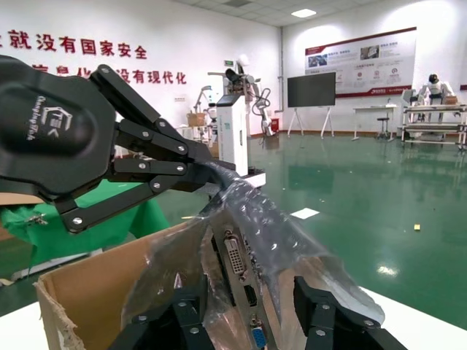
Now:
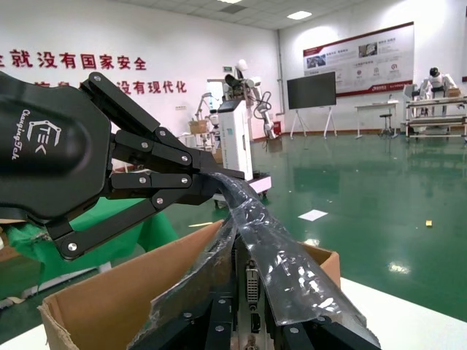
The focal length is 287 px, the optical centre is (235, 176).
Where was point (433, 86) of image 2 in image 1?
[432, 92]
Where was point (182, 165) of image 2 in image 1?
[179, 155]
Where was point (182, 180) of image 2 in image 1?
[178, 168]
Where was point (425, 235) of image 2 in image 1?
[413, 238]
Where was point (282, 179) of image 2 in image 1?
[277, 176]
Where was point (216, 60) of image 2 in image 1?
[217, 54]
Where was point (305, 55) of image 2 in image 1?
[307, 54]
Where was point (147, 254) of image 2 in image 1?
[140, 239]
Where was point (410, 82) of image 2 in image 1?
[409, 87]
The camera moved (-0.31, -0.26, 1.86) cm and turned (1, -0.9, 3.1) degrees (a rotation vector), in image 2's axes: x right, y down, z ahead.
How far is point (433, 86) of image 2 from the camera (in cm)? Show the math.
In image 1: (432, 92)
Lens distortion: small
Corrected for the turn = (432, 92) rotated by (-1, 0.9, -3.1) degrees = (433, 86)
Disparity in x = 433 − 433 = 0 px, too small to triangulate
Depth ≈ 527.7 cm
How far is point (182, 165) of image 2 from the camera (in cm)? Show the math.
In image 1: (179, 155)
Lens distortion: small
Corrected for the turn = (179, 155) rotated by (-1, 0.9, -3.1) degrees = (183, 163)
Disparity in y = 163 − 165 = -2 px, too small to triangulate
Depth ≈ 19.4 cm
